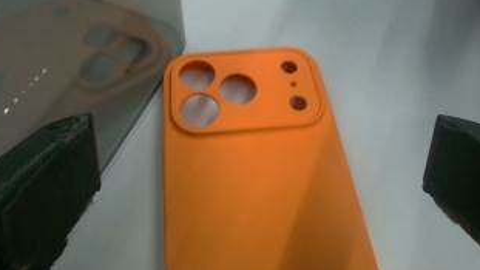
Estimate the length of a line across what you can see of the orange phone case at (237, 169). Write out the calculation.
Real size ~ 7.4 cm
Opposite edges: (164, 171), (347, 167)
Size in the image = sqrt((347 - 164)**2 + (171 - 167)**2) = 183 px
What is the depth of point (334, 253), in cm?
12.0
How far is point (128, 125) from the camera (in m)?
0.154
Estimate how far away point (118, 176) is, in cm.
14.4
